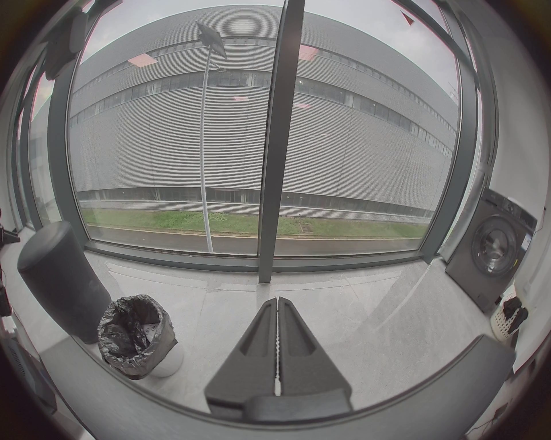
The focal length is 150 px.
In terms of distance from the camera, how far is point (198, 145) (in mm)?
578

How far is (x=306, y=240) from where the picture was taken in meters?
0.85

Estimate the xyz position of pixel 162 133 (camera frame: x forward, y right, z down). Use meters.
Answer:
(0.530, -0.516, -0.404)

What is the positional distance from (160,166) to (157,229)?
14.96 inches

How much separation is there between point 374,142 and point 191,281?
117.2 cm

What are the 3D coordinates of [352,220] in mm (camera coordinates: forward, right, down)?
(807, 460, -4)

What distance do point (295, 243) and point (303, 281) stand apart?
0.22m

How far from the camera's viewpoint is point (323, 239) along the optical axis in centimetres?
85.7

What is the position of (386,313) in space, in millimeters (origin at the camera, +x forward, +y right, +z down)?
(570, 571, 470)

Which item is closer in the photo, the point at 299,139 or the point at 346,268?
the point at 299,139

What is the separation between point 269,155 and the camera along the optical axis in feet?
1.54

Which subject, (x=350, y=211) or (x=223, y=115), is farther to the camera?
(x=350, y=211)

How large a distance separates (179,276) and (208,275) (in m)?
0.16

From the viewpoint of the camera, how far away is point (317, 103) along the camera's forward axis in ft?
1.68

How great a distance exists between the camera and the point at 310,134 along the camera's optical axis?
581mm

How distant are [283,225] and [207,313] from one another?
0.56 m

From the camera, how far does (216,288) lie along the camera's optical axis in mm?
685

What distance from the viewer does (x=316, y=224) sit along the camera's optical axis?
0.81 metres

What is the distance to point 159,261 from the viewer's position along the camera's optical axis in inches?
29.46

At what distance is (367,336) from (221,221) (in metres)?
0.89

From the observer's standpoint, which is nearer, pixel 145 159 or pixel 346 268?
pixel 145 159
